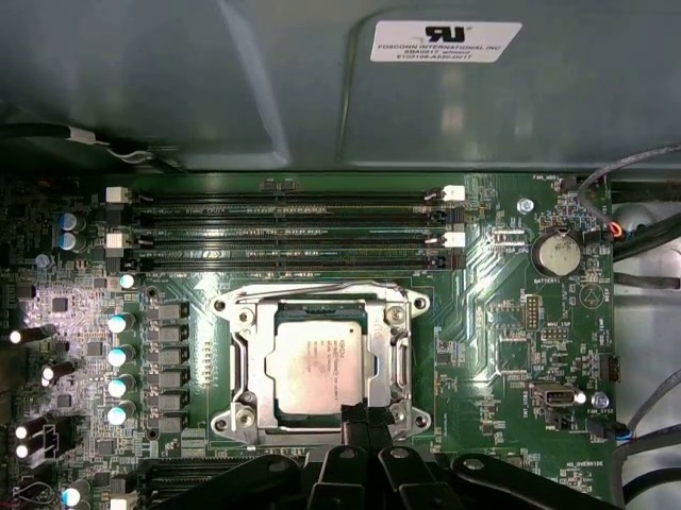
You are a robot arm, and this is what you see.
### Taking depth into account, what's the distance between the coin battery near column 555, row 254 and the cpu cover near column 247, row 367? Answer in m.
0.153 m

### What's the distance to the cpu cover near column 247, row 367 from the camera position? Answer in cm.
19.3 cm

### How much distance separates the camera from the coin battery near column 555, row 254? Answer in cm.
19.7 cm

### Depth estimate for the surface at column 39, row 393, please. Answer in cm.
19.3 cm

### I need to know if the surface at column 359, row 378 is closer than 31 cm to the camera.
yep

